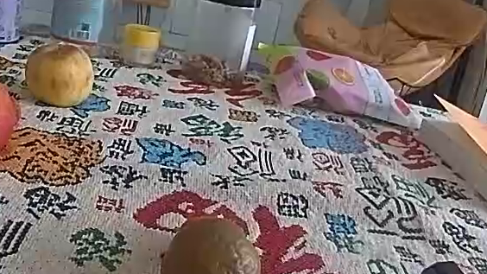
Q1. Exchanging the yellow fruit located at <59, 73> with the round brownish-green fruit located at <208, 260>, does the yellow fruit located at <59, 73> travel toward the image's left or right side?
(a) right
(b) left
A1. a

Q2. If y grows downward from the top of the photo, does the round brownish-green fruit located at <208, 260> have a smaller y than the yellow fruit located at <59, 73>?
(a) no
(b) yes
A2. a

Q3. If the yellow fruit located at <59, 73> were put where the round brownish-green fruit located at <208, 260> is and the round brownish-green fruit located at <208, 260> where the yellow fruit located at <59, 73> is, would the round brownish-green fruit located at <208, 260> be moving away from the camera?
(a) yes
(b) no
A3. a

Q4. Does a band rising from the image's bottom edge touch the yellow fruit located at <59, 73> before it touches the round brownish-green fruit located at <208, 260>?
(a) no
(b) yes
A4. a

Q5. Pulled directly away from the camera, would the round brownish-green fruit located at <208, 260> lead the way ahead of the yellow fruit located at <59, 73>?
(a) no
(b) yes
A5. a

Q6. In a mirrored copy of the camera image, which side of the round brownish-green fruit located at <208, 260> would the yellow fruit located at <59, 73> appear on: left or right?
(a) right
(b) left
A6. a

